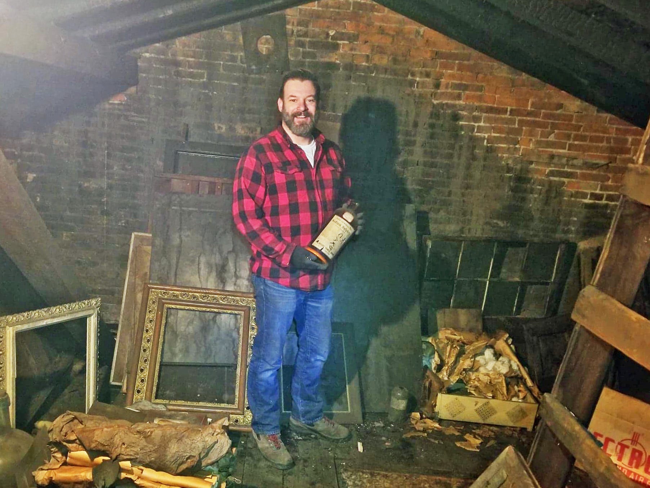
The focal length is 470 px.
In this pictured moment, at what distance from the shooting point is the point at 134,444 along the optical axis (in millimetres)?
2113

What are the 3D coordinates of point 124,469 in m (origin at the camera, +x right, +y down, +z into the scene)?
(-0.89, 1.00, 2.10)

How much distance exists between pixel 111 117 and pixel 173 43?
68 cm

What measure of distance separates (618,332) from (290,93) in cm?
180

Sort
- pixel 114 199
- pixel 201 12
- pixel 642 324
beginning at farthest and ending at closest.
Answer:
pixel 114 199 > pixel 201 12 > pixel 642 324

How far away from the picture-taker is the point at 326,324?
275cm

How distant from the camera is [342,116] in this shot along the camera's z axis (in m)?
3.45

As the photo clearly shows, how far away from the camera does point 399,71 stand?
3.41m

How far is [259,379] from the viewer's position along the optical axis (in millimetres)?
2668

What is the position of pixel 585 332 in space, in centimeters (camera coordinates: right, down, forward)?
(105, 36, 191)

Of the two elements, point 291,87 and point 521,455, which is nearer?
point 521,455

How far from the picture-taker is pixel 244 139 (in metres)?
3.44

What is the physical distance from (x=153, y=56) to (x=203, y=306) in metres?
1.76

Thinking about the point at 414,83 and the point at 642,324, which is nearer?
the point at 642,324

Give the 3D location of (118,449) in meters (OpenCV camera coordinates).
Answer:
(-0.92, 0.91, 2.10)

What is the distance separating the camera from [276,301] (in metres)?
2.56

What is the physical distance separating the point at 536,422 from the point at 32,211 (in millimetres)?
3582

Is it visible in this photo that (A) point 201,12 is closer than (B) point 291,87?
No

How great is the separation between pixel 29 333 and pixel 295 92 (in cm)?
211

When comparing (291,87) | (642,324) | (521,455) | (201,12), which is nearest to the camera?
(642,324)

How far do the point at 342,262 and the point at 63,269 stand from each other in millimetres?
1828

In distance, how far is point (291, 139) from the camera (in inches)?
98.3

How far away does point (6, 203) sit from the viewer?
273 centimetres
